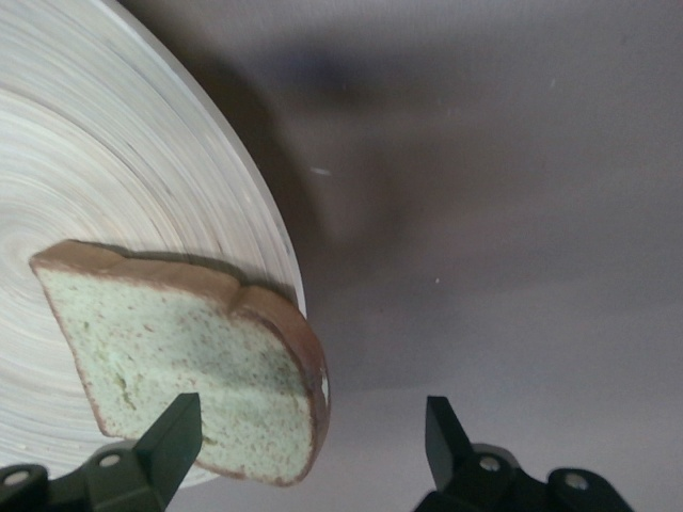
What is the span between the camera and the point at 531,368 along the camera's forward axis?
0.739 ft

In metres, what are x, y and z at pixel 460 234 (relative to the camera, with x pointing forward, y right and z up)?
(0.190, 0.053, 0.011)

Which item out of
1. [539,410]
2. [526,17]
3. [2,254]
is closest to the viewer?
[526,17]

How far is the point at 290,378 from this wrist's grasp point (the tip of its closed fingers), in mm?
18

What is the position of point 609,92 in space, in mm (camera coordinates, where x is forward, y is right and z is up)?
(154, 100, 63)

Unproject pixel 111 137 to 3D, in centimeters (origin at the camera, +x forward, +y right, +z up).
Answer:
(16.7, -9.5, 4.9)

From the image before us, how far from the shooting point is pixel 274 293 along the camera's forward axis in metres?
0.163

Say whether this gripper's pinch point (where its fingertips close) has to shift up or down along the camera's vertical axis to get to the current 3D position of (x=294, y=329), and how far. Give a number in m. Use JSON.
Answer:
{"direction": "up", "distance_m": 0.033}

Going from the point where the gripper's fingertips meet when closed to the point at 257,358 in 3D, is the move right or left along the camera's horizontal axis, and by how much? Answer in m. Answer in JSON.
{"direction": "left", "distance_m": 0.022}

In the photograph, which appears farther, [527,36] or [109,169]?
[109,169]

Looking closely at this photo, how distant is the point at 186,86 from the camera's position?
5.75 inches

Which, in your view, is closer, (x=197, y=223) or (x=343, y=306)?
(x=197, y=223)

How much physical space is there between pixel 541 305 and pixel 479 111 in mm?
102

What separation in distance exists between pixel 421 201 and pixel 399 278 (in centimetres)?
4.2

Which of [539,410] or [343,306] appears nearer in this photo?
[343,306]

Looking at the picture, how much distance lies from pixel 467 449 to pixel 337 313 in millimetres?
115

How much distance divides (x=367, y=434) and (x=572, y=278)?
0.520 feet

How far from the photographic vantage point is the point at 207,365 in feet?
0.554

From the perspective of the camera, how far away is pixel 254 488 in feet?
1.031

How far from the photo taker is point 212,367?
0.551ft

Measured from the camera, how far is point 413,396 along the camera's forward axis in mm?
246

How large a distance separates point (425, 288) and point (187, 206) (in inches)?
4.62

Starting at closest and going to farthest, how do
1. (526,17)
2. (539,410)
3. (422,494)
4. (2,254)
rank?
(526,17)
(2,254)
(539,410)
(422,494)

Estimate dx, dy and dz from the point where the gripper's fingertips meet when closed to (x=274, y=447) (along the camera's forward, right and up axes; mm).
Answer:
(14, -19, -22)

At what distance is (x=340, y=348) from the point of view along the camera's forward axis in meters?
0.233

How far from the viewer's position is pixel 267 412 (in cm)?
17.0

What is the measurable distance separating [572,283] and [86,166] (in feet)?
0.749
